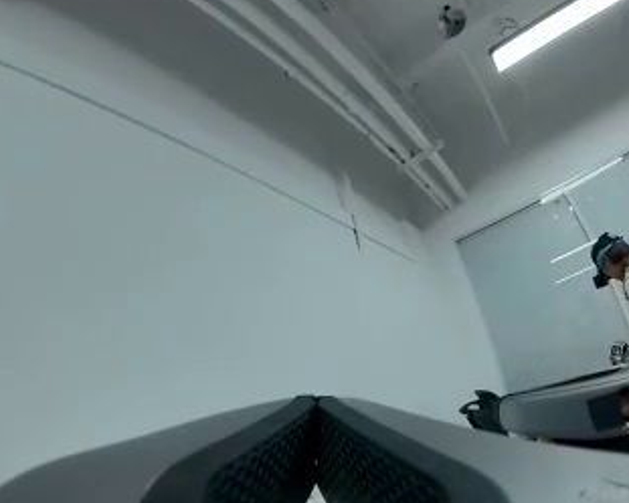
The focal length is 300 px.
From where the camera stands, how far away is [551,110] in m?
2.21

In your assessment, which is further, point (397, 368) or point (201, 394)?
point (397, 368)

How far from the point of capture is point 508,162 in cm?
243.7

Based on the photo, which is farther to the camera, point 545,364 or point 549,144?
point 549,144

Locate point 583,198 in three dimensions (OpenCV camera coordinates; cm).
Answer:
(214.0, -42.7, 197.0)

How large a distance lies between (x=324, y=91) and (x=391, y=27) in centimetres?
119.9

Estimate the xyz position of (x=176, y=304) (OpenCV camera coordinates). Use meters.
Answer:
(-0.399, 0.152, 0.833)

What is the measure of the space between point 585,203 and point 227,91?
269.7 centimetres

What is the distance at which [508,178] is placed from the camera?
241.7cm

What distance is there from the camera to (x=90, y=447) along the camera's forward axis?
505 millimetres

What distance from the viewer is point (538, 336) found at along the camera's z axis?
2.04m

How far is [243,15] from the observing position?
1.13 metres

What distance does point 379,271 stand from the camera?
1.86 meters

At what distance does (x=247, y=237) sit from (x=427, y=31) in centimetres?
230.5

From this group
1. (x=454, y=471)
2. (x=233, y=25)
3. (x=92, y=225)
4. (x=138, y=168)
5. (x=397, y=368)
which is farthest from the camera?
(x=397, y=368)

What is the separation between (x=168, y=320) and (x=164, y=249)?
0.22 meters

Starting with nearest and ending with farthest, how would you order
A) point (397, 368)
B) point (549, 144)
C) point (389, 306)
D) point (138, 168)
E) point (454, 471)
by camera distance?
point (454, 471) → point (138, 168) → point (397, 368) → point (389, 306) → point (549, 144)

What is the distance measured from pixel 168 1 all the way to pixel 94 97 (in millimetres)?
1133

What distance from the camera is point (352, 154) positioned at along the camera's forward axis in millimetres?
2356

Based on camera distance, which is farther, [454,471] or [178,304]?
[178,304]

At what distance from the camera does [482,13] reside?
1900 millimetres

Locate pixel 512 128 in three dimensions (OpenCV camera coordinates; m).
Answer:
(1.824, -1.142, 2.435)

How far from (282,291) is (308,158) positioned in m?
0.98
